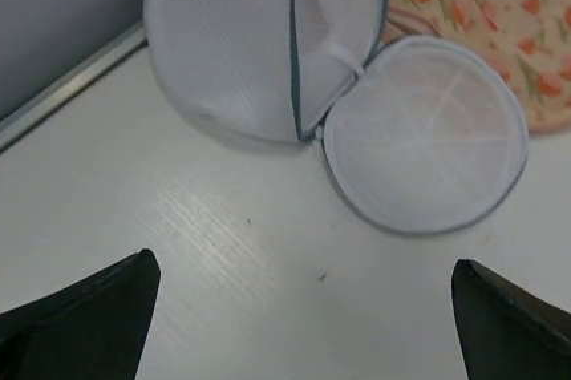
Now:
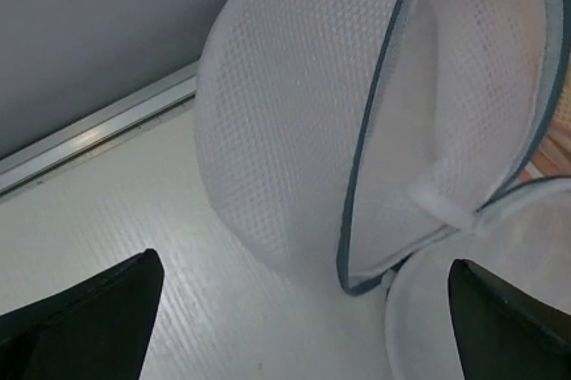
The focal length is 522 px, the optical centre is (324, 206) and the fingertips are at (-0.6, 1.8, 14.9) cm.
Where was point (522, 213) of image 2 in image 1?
[389, 64]
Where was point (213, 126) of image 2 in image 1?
[171, 53]
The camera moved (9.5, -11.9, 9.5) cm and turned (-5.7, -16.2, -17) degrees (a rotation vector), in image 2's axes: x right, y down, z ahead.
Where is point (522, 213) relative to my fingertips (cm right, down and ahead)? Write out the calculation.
In image 1: (389, 64)
Lens distortion: small
Corrected for the turn = (389, 64) rotated by (5.7, 16.2, 17) degrees = (606, 43)
Shift in y = 43 - 213 = -170 px
Pixels from centre = 43 - 206 = -163 px
Depth = (focal length * move down - pixels from centre * move ahead) / shift = (522 * (-11.9) - (-163) * 9.5) / (-170) = (-6211.8 - (-1548.5)) / (-170) = -4663.3 / (-170) = 27.4 cm
Right of the camera = (x - centre x) * depth / focal length = (522 - 324) * 27.4 / 522 = 10.4 cm
Down from the camera = (y - centre y) * depth / focal length = (213 - 206) * 27.4 / 522 = 0.4 cm
From the fingertips = (right, down, depth) - fingertips = (10.4, 0.4, 27.4) - (-0.6, 1.8, 14.9) = (11.0, -1.4, 12.5) cm
Between the fingers? no
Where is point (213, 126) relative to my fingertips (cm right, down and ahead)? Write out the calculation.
In image 1: (171, 53)
Lens distortion: small
Corrected for the turn = (171, 53) rotated by (5.7, 16.2, 17) degrees = (377, -17)
Shift in x = 377 - 213 = 164 px
Pixels from centre = 377 - 324 = 53 px
Depth = (focal length * move right - pixels from centre * move ahead) / shift = (522 * 9.5 - 53 * 9.5) / 164 = (4959 - 503.5) / 164 = 4455.5 / 164 = 27.2 cm
Right of the camera = (x - centre x) * depth / focal length = (213 - 324) * 27.2 / 522 = -5.8 cm
Down from the camera = (y - centre y) * depth / focal length = (126 - 206) * 27.2 / 522 = -4.2 cm
From the fingertips = (right, down, depth) - fingertips = (-5.8, -4.2, 27.2) - (-0.6, 1.8, 14.9) = (-5.2, -6.0, 12.3) cm
Between the fingers? no
